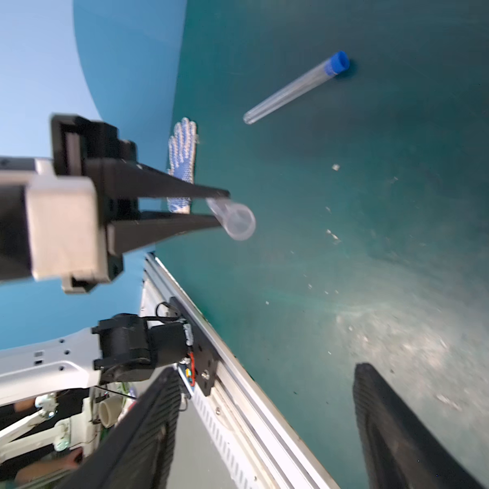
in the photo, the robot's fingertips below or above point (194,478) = above
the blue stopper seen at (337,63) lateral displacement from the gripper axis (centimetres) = 6.8 right
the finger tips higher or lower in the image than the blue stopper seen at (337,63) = lower
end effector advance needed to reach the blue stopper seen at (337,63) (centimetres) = 22.6
